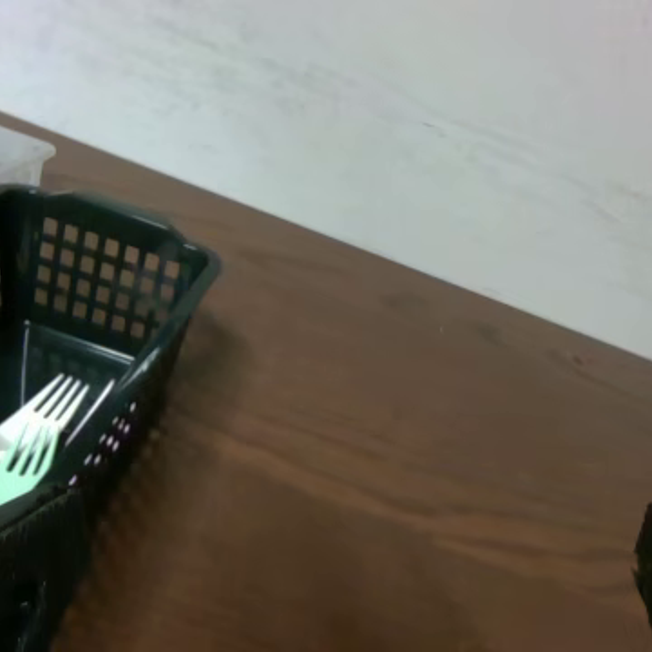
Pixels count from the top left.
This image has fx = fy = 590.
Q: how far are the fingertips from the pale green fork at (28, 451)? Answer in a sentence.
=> From the end effector fingertips to the pale green fork at (28, 451) it is 233 mm.
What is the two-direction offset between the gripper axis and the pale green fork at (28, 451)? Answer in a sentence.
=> The sideways and vertical offset from the gripper's axis to the pale green fork at (28, 451) is 153 mm to the left and 95 mm down.
